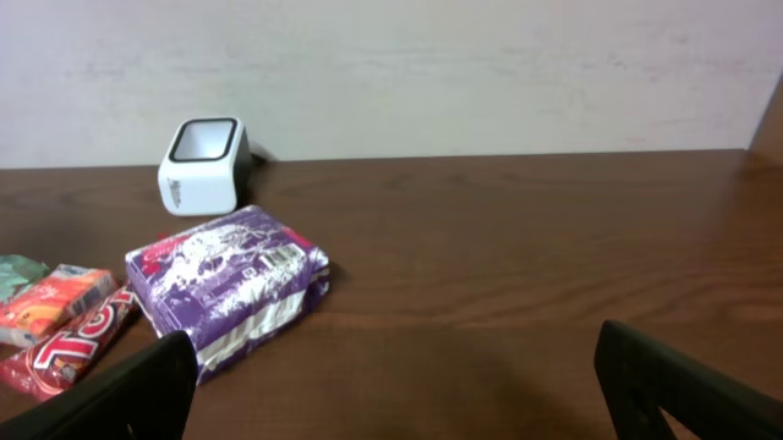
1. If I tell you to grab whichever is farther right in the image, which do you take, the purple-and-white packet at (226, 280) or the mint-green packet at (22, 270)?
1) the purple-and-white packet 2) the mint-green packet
1)
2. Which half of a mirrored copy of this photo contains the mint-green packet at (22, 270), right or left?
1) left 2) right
2)
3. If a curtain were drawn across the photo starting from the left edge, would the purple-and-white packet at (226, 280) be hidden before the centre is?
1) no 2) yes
2)
